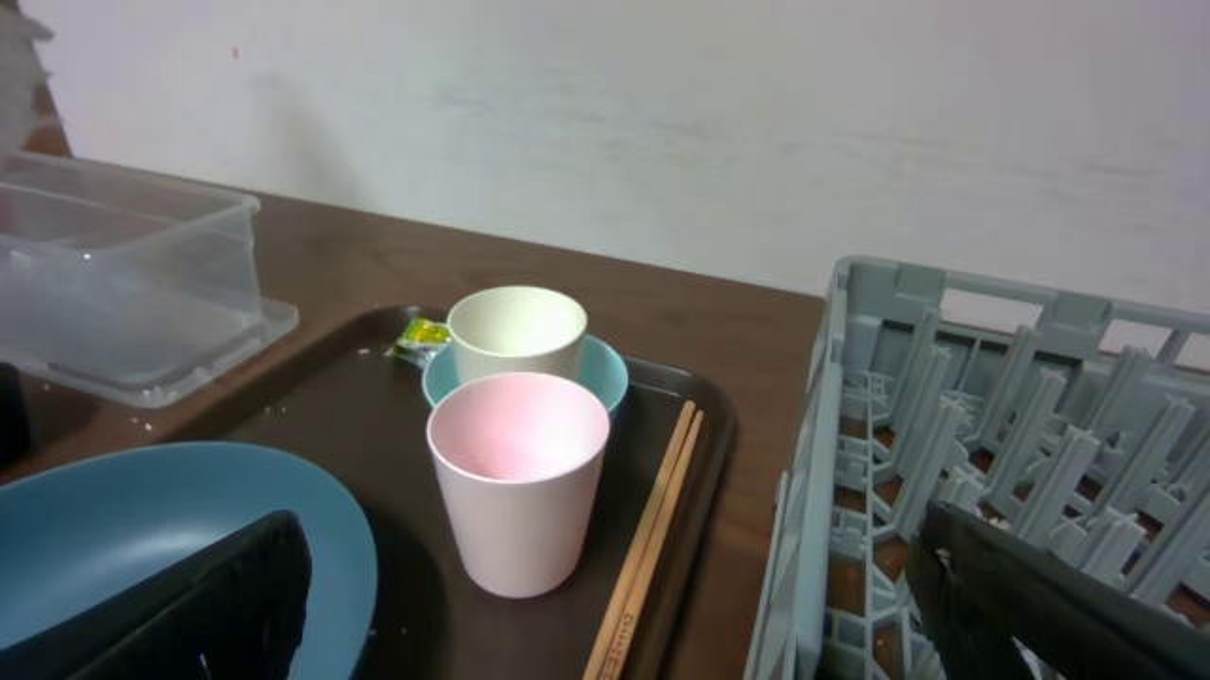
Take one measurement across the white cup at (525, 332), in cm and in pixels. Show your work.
Actual span ≈ 7.1 cm
Endpoints: (451, 335), (585, 330)
Apparent span = √((585 − 451)² + (335 − 330)²) = 134 px
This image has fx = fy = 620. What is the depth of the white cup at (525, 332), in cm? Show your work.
Depth = focal length × actual span / apparent span = 620 × 7.1 / 134 = 32.9 cm
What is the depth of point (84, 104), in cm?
83.2
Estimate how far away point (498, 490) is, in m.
0.227
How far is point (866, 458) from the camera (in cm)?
36.0
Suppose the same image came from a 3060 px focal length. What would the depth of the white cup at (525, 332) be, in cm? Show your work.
Depth = focal length × actual span / apparent span = 3060 × 7.1 / 134 = 162.1 cm
